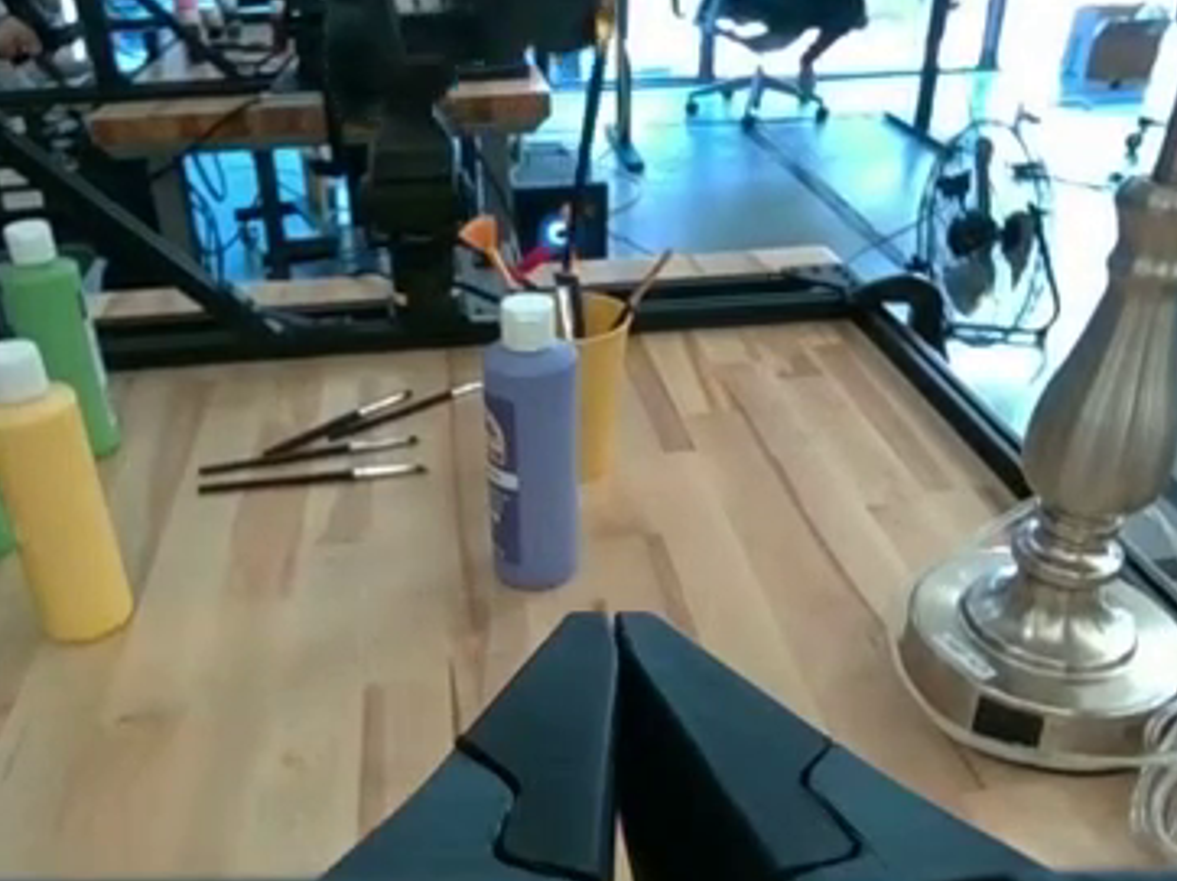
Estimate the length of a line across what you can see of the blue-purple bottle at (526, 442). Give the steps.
Real size ≈ 4.7 cm
Edges: (489, 442), (577, 442)
Size in the image = 577 - 489 = 88 px
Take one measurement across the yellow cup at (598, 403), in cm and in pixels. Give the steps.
Real size ≈ 11.8 cm
Edges: (593, 480), (605, 298)
Size in the image = √((605 - 593)² + (480 - 298)²) = 182 px
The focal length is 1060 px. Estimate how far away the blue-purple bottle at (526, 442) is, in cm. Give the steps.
Depth = focal length · real size / size in the image = 1060 · 4.7 / 88 = 56.6 cm
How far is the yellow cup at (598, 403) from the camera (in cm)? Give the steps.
Depth = focal length · real size / size in the image = 1060 · 11.8 / 182 = 68.7 cm
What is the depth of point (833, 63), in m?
4.152
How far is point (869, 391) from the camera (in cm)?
79.2
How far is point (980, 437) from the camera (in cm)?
71.3
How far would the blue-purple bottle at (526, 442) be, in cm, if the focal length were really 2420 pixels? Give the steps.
Depth = focal length · real size / size in the image = 2420 · 4.7 / 88 = 129.2 cm
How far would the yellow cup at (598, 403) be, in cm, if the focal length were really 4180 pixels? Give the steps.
Depth = focal length · real size / size in the image = 4180 · 11.8 / 182 = 271.0 cm
